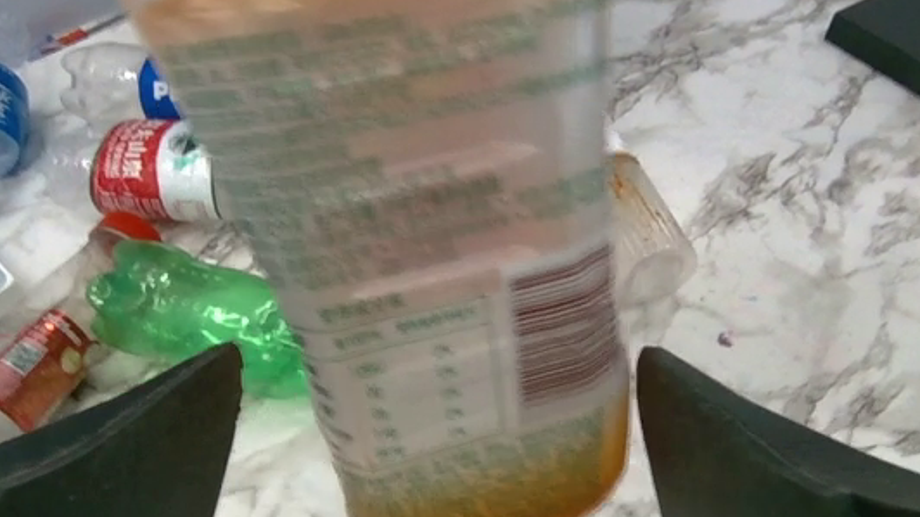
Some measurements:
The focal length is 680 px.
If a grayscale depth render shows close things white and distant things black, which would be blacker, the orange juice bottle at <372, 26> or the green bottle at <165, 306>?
The green bottle

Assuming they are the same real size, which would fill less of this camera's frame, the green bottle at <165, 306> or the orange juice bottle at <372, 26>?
The green bottle

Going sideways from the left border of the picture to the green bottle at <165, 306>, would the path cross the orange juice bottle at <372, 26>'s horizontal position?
No

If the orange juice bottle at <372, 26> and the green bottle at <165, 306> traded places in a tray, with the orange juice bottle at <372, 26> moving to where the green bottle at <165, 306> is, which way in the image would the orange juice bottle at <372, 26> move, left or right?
Left

